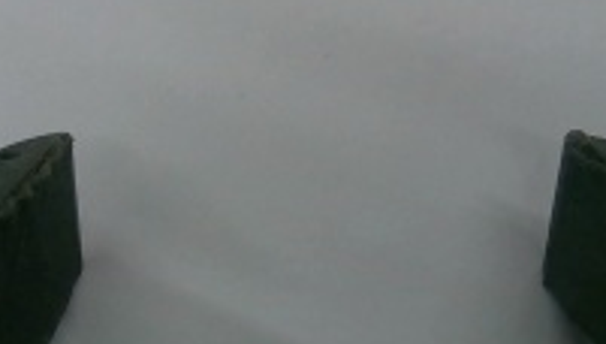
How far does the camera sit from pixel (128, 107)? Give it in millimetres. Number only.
117
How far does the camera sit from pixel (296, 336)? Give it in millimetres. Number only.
104
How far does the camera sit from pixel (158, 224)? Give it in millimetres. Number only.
109
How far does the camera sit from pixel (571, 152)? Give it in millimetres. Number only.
89
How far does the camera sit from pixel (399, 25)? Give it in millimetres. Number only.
129
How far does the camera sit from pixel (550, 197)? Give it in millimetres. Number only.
105
